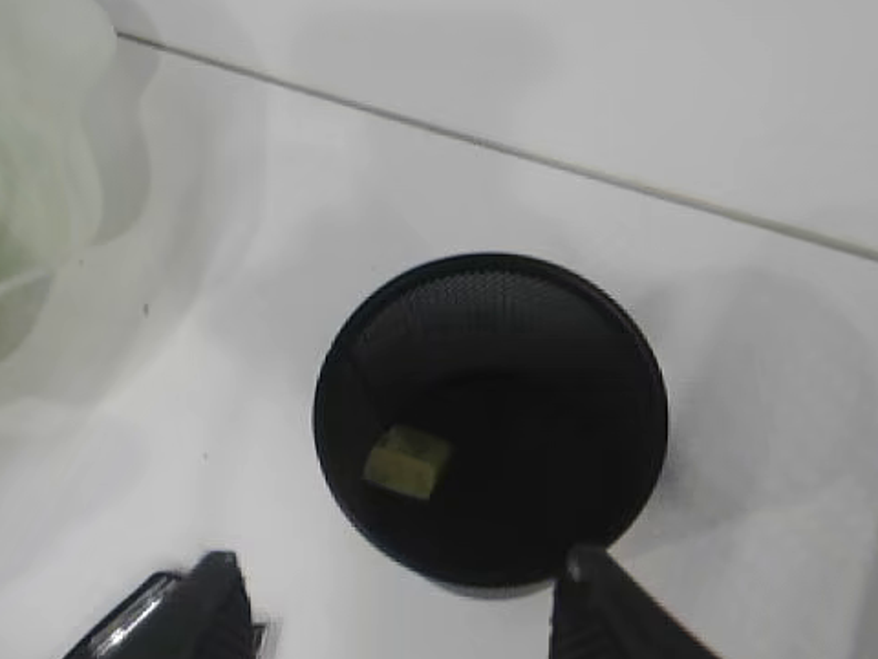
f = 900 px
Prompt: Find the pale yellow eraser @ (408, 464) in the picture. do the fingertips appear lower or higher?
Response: lower

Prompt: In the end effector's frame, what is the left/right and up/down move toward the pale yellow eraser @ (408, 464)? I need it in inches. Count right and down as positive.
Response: (0.3, 2.5)

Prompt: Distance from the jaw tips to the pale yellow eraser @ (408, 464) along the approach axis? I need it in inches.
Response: 5.7

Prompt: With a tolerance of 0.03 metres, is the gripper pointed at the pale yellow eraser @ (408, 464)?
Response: no

